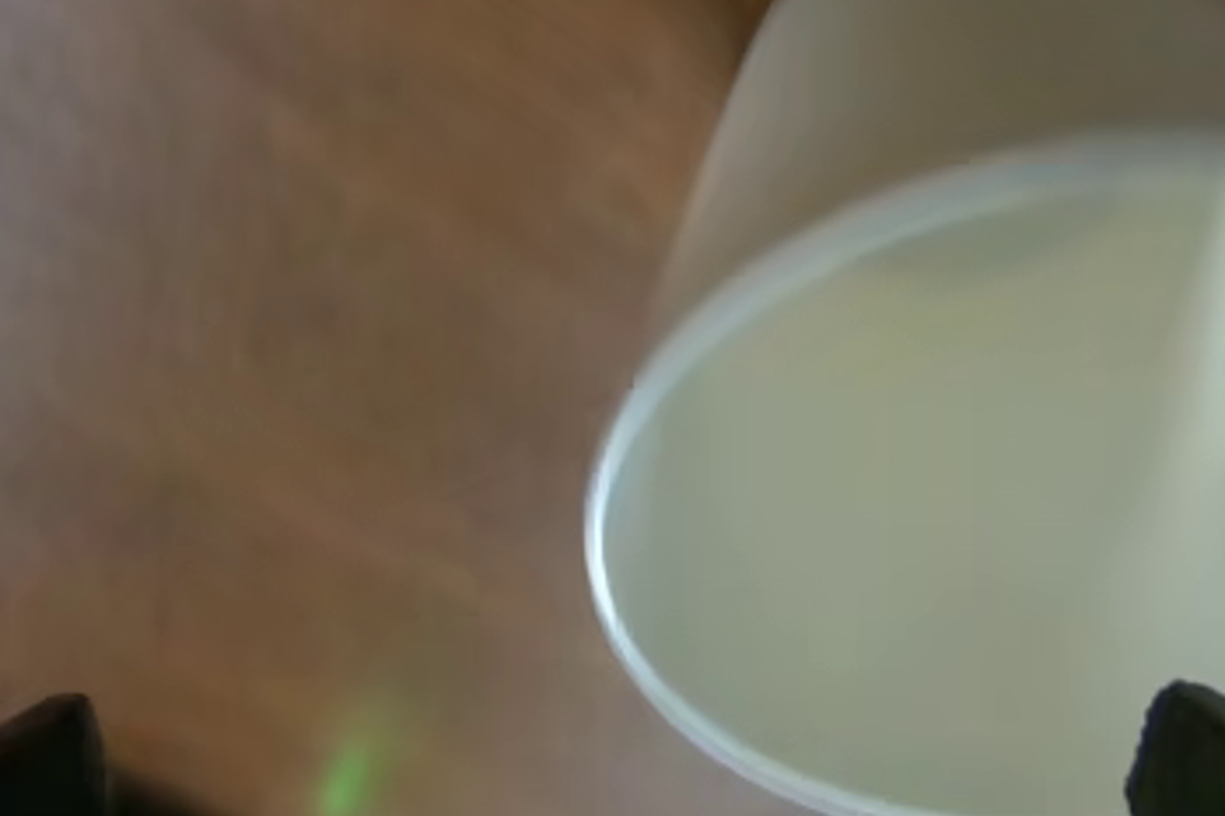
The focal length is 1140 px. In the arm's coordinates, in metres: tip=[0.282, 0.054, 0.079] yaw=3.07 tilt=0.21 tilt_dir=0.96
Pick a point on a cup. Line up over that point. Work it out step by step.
Cup: pixel (1125, 520)
Going straight down, the gripper lands at: (637, 676)
Offset right in the picture ≈ 0.052 m
Offset up in the picture ≈ -0.005 m (as if seen from straight overhead; perspective puts the point's pixel above the landing spot)
Picture right, in the arm's axes = (cos(yaw), sin(yaw)) = (cos(3.07), sin(3.07)) = (-0.997, 0.072)
Picture up, in the arm's axes = (-sin(yaw), cos(yaw)) = (-0.072, -0.997)
Move = offset right × picture right + offset up × picture up = 0.052 × (-0.997, 0.072) + (-0.005) × (-0.072, -0.997) = (-0.051, 0.009) m
New position = tip + move = (0.282, 0.054) + (-0.051, 0.009) = (0.231, 0.063) m
Length of the move = √((-0.051)² + 0.009²) = 0.052 m
Lined up before moving (within 0.02 m)? 0.052 ≥ 0.02, so no
